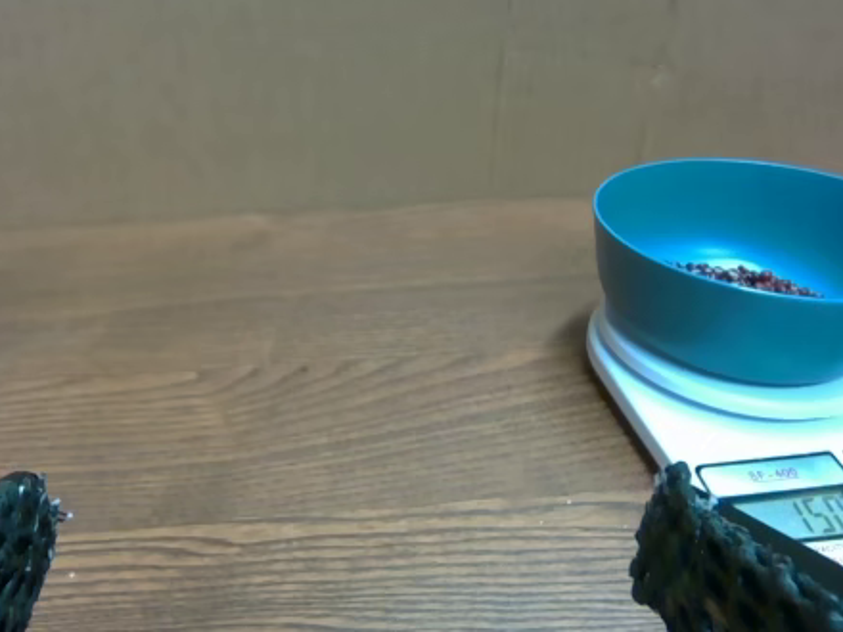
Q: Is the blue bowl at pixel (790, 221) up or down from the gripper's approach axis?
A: Down.
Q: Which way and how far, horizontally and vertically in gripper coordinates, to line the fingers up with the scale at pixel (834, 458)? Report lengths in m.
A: Right: 0.223 m, down: 0.125 m.
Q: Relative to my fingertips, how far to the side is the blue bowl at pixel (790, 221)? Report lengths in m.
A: Right: 0.266 m.
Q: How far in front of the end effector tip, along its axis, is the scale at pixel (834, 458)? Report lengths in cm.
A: 15.3 cm.
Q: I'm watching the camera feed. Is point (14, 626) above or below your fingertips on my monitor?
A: Below.
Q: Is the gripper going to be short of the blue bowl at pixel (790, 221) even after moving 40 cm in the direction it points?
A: No.
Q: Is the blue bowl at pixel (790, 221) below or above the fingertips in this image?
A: Above.
